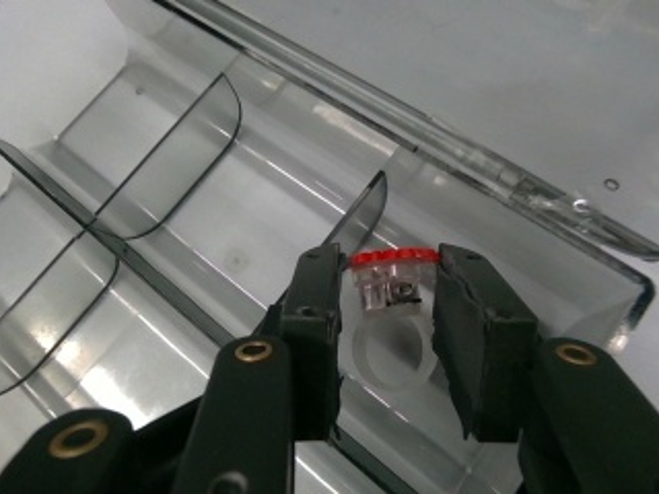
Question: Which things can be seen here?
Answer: A black gripper, a small clear object with a red top, and a clear divided tray

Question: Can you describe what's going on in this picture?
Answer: A black robotic gripper holds a small clear object with a red top above a transparent tray split into compartments.

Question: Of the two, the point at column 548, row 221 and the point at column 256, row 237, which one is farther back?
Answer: the point at column 256, row 237

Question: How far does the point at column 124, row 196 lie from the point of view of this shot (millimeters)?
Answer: The camera is 129mm from the point at column 124, row 196.

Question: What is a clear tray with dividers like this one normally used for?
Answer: Sorting and storing small items

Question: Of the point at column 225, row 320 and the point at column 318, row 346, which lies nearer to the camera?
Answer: The point at column 318, row 346 is in front.

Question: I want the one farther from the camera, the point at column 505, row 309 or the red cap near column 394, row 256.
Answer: The red cap near column 394, row 256 is further.

